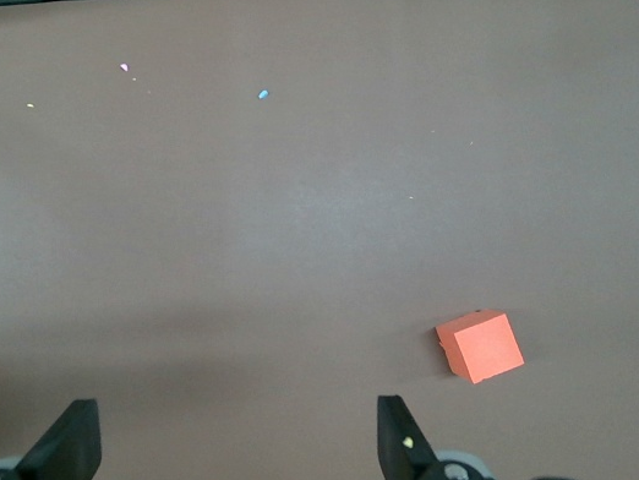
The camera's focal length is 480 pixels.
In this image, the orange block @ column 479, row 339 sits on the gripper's right.
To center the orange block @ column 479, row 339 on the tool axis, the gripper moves 24.0 centimetres to the right and 9.8 centimetres down.
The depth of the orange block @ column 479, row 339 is 51.2 centimetres.
